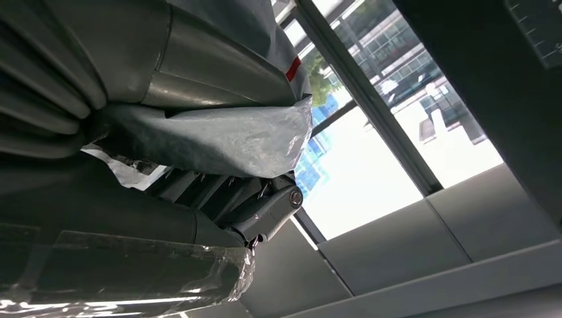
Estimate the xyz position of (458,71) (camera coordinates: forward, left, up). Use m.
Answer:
(0.234, -0.140, 0.069)

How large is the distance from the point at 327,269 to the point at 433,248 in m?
1.084

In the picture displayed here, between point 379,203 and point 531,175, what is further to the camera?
point 379,203

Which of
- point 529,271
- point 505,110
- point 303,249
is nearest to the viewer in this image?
point 505,110

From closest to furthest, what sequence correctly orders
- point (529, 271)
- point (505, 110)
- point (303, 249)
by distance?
point (505, 110), point (529, 271), point (303, 249)

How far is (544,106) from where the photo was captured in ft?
0.706

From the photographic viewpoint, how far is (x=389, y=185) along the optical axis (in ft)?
9.019

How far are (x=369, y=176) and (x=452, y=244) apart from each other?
90.2 centimetres

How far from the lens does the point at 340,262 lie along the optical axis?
10.275 ft

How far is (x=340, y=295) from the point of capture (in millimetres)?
3172

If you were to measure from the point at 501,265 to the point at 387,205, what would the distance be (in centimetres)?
96.3

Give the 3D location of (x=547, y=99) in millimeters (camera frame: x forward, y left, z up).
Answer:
(213, -191, 42)

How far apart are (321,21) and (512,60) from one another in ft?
8.621

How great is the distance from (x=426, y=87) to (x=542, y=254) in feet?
4.910

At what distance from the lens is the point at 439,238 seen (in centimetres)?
260.2

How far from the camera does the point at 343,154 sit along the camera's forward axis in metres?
2.868

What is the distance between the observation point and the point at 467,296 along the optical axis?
2509 mm

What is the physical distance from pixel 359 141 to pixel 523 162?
2592mm

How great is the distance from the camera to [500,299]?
2366 mm

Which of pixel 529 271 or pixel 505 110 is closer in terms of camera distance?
pixel 505 110

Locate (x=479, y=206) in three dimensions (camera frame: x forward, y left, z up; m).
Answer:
(2.385, -1.593, -0.391)

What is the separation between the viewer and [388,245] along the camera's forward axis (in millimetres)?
2841

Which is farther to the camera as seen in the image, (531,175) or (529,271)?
(529,271)
